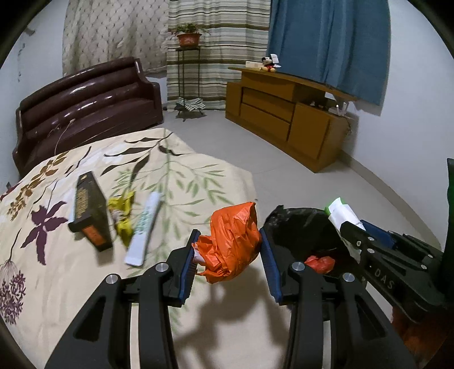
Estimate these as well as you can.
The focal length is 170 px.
What translation vector, in centimeters, points from the camera to the orange wrapper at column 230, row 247? Axes: x forward, y right, z down.
(9.5, 0.1, 3.2)

